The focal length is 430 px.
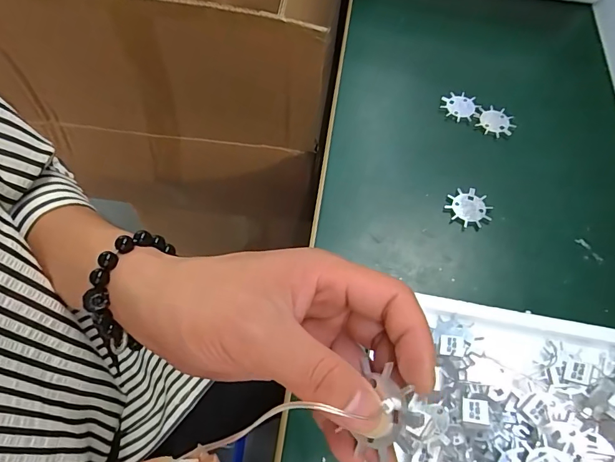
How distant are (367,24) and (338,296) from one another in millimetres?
426

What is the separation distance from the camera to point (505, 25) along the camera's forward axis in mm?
550

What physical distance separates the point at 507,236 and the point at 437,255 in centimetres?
6.6

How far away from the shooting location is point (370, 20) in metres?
0.52

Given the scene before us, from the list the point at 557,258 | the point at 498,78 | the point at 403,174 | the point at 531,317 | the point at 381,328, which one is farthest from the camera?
the point at 498,78

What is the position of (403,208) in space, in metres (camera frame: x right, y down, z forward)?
(0.089, -0.020, 0.392)

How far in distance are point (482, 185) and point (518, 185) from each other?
35mm

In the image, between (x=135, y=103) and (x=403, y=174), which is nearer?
(x=403, y=174)

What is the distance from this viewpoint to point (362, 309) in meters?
0.20

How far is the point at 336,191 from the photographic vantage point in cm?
40.8

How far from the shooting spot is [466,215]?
38.1 centimetres

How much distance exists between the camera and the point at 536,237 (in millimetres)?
374

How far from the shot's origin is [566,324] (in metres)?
0.31

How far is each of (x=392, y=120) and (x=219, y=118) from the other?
243 millimetres

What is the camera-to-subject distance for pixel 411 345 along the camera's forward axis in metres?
0.18

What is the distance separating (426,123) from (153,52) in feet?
1.05

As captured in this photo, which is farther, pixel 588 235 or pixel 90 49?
pixel 90 49

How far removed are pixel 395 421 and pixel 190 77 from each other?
1.545 feet

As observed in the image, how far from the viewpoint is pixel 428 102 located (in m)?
0.45

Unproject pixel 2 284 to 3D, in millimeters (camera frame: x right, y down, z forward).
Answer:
(-165, 29, 230)

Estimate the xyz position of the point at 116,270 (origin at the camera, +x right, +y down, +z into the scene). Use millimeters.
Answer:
(-99, 21, 221)

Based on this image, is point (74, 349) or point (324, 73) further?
point (324, 73)

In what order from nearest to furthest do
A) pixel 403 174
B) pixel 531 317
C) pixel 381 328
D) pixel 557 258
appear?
pixel 381 328, pixel 531 317, pixel 557 258, pixel 403 174
